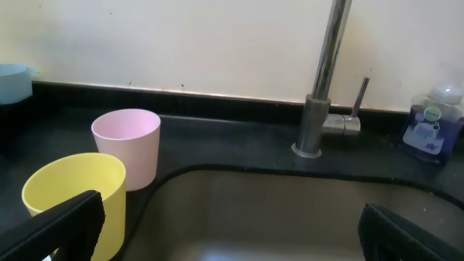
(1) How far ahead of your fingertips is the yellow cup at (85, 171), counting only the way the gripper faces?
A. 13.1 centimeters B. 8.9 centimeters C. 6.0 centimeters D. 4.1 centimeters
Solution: A
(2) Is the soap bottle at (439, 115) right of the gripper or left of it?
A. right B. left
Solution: A
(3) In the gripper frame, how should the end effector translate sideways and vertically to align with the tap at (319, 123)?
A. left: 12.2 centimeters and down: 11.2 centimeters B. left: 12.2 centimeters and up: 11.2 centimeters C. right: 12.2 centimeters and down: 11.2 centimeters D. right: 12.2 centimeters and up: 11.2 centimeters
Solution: C
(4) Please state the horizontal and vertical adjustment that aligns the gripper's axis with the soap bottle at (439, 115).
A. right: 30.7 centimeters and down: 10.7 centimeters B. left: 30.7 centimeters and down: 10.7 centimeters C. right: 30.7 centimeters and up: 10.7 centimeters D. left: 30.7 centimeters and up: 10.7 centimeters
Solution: A
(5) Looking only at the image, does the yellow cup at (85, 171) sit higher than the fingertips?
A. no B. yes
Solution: B
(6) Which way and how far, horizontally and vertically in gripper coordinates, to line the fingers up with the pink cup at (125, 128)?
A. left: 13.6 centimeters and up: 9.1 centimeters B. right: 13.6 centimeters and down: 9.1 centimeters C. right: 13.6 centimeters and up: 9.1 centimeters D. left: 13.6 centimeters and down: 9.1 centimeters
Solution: D
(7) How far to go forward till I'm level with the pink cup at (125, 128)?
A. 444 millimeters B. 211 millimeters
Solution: B
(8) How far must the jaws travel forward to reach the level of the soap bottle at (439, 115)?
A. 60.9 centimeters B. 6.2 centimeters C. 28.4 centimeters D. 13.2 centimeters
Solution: C
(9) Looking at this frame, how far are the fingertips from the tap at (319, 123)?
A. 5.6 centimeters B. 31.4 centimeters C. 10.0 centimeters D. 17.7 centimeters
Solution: B
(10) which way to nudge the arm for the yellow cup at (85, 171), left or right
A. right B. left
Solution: B
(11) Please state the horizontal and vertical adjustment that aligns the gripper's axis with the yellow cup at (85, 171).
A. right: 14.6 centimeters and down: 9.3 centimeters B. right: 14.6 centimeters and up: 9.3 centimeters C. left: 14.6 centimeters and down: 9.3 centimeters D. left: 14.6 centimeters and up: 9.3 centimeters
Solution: C
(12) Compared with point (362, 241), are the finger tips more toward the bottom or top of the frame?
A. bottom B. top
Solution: B
